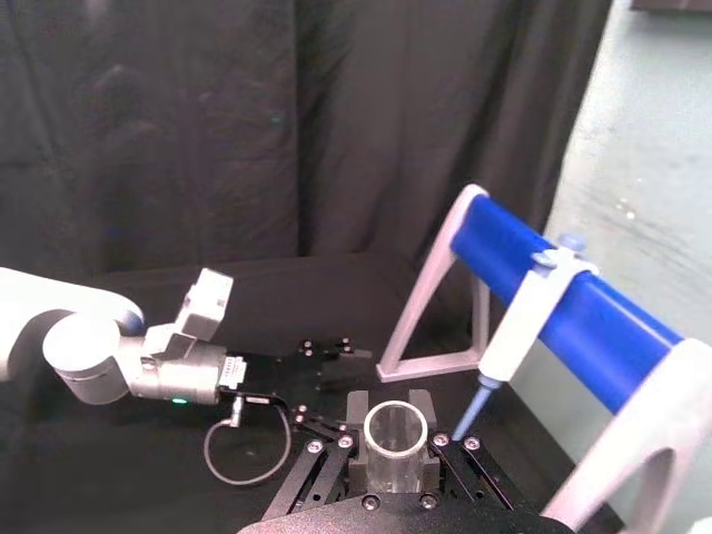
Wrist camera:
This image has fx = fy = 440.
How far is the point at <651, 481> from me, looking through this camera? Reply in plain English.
Around 351 millimetres.
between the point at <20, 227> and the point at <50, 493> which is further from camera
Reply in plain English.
I'd go with the point at <20, 227>.
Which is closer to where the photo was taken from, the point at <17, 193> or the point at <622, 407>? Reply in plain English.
The point at <622, 407> is closer to the camera.
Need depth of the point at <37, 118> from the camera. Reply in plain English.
That's 630 millimetres.
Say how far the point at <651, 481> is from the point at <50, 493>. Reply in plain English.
Somewhere around 545 millimetres.
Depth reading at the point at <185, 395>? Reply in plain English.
Roughly 409 millimetres.
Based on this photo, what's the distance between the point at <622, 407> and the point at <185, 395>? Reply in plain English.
Close to 360 millimetres.
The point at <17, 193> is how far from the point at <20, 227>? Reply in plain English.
Approximately 61 millimetres.
